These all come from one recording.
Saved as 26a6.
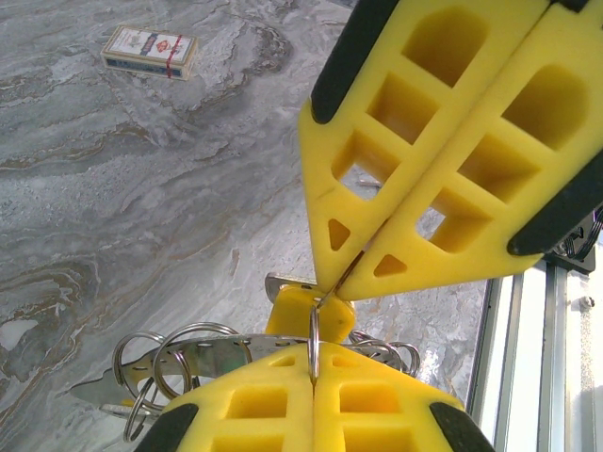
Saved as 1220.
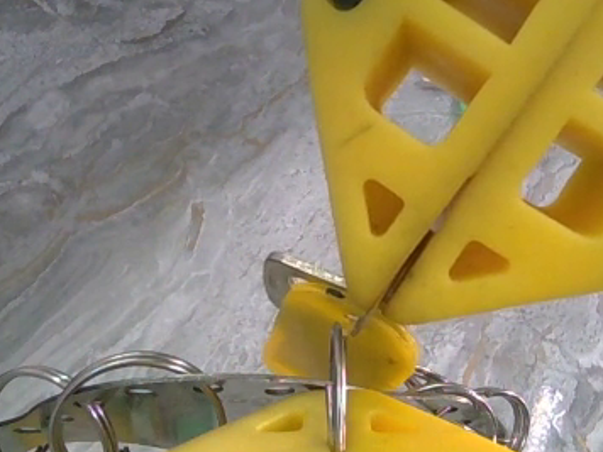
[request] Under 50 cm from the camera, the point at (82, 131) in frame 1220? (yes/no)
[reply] yes
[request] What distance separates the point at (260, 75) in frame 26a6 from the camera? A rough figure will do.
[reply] around 43 cm
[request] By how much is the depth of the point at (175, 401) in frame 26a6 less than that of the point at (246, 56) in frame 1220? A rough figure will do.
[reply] 28 cm
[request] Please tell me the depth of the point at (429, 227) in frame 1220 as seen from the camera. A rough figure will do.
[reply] around 7 cm
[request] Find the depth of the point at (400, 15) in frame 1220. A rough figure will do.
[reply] around 7 cm
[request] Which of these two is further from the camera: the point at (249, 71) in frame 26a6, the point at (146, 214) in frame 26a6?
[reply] the point at (249, 71) in frame 26a6
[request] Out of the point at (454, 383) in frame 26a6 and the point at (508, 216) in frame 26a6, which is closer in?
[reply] the point at (508, 216) in frame 26a6
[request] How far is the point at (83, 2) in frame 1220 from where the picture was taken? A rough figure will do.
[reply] around 35 cm
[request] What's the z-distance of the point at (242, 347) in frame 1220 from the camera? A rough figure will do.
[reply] around 27 cm
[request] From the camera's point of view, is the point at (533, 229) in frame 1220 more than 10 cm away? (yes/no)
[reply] no
